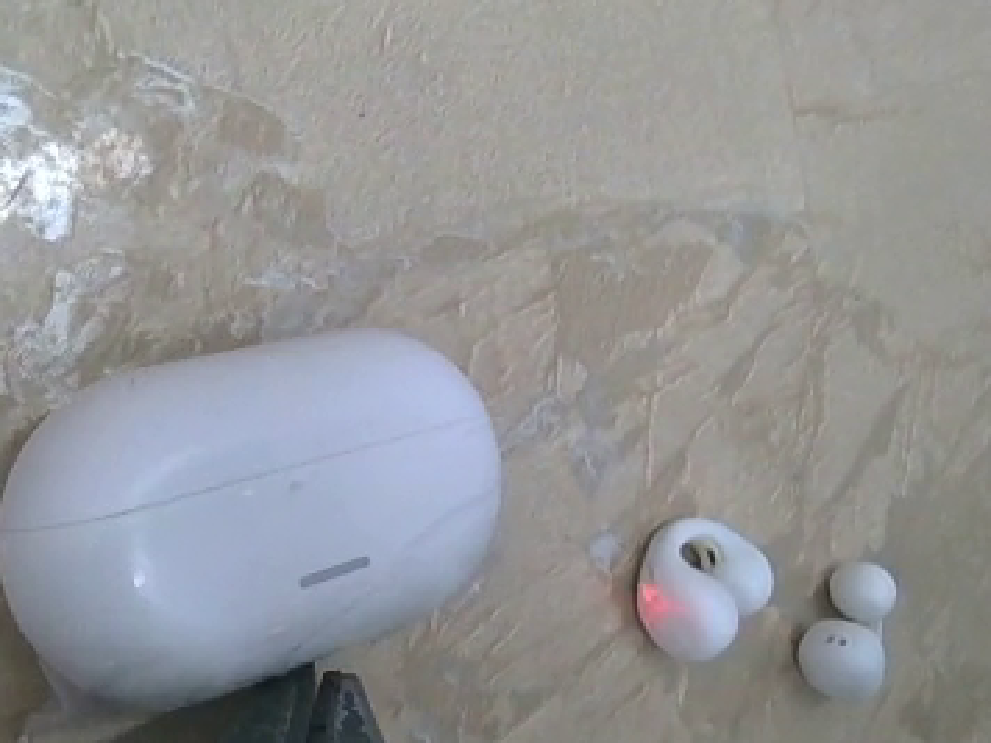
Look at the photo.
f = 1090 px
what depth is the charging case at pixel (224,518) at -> About 12.0 cm.
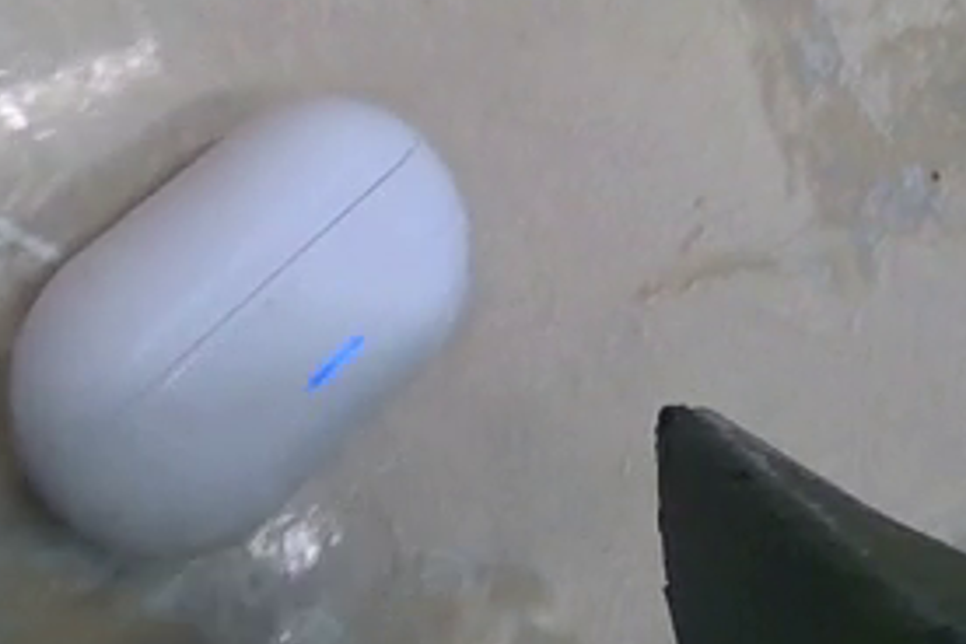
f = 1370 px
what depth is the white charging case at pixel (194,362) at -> About 15.7 cm.
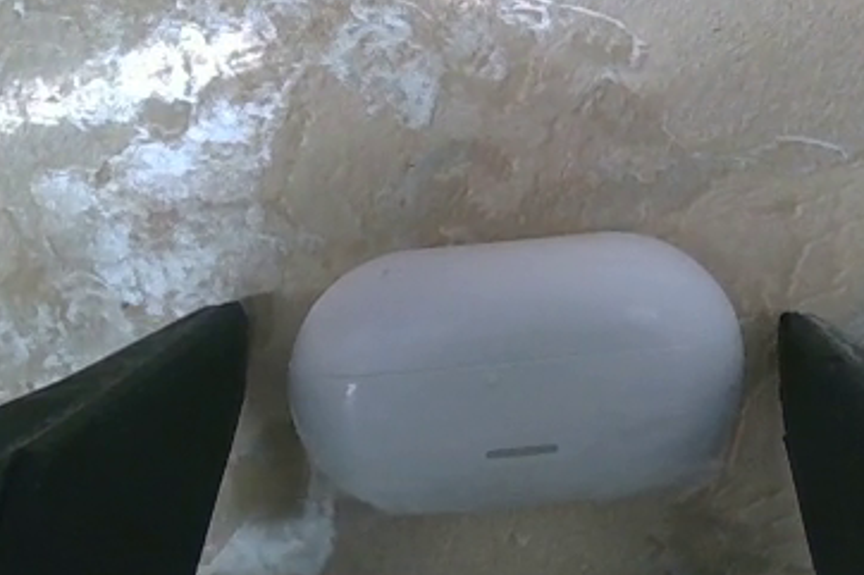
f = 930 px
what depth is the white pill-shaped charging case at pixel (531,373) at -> About 13.0 cm.
